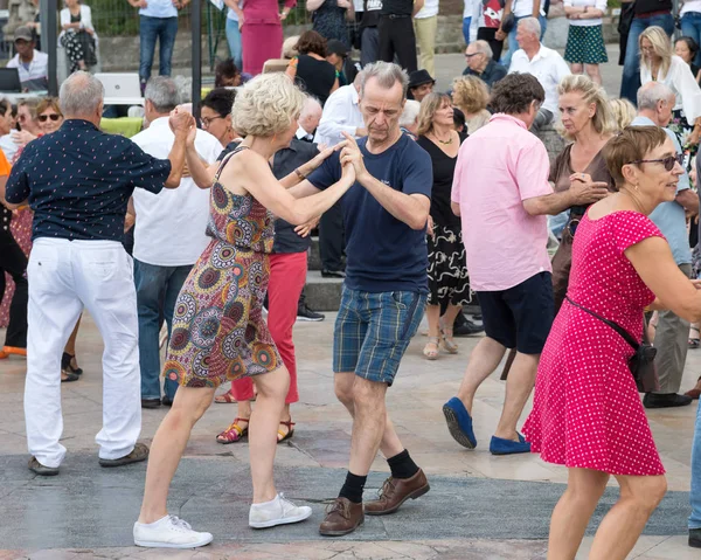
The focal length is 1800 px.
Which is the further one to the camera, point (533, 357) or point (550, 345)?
point (533, 357)

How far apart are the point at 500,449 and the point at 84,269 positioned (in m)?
2.41

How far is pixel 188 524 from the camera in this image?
7.58 m

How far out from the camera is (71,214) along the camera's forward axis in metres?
8.67

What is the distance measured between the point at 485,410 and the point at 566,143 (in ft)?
26.0

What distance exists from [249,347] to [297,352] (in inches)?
227

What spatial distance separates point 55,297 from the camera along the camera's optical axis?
348 inches

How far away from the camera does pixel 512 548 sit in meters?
7.31

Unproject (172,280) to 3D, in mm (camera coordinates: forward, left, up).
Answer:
(10809, 1069, 0)

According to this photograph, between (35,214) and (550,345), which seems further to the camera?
(35,214)

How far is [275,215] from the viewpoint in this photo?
24.2 feet

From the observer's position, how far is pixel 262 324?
771 centimetres

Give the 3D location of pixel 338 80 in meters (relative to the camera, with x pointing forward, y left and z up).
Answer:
(18.40, 0.13, 2.04)

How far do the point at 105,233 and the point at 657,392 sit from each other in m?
3.94

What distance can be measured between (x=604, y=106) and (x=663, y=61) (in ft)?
23.9

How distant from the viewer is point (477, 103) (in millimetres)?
15540

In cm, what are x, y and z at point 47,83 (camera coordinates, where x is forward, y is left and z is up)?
(1894, 319, 206)

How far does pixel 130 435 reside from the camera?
9.10 metres

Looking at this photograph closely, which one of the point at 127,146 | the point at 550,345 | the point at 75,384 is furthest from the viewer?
the point at 75,384

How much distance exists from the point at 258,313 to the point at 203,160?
293 centimetres

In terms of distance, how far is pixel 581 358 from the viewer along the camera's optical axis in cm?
622

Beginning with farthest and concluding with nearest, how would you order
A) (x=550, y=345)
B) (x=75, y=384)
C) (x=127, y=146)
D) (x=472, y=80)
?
1. (x=472, y=80)
2. (x=75, y=384)
3. (x=127, y=146)
4. (x=550, y=345)

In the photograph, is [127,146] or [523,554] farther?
[127,146]
